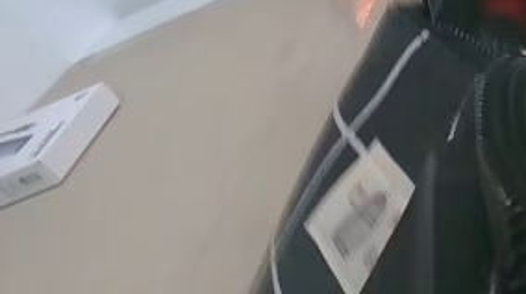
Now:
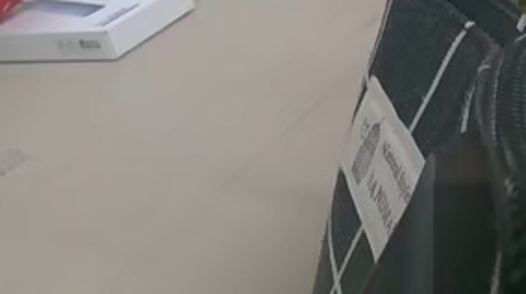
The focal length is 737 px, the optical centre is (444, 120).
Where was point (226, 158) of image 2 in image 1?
[183, 248]
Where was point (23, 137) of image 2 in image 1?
out of view
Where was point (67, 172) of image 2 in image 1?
out of view
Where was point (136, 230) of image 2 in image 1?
out of view
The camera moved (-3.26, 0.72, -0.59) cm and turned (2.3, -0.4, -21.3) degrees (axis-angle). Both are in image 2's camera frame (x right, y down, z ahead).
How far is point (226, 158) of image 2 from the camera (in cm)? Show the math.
Same point in image 1: (183, 248)
Lens distortion: small
Corrected for the turn = (183, 248) rotated by (-2.3, 0.4, 21.3) degrees = (153, 174)
Disparity in x = 153 - 226 = -73 px
Pixels from centre = 153 - 444 = -291 px
Depth = (focal length * move right - pixels from centre * move ahead) / disparity = (737 * (-3.26) - (-291) * (-0.59)) / (-73) = (-2402.62 - 171.69) / (-73) = -2574.31 / (-73) = 35.3 cm
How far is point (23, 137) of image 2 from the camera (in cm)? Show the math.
Same point in image 1: out of view, so can't triangulate
Depth ≈ 40.4 cm
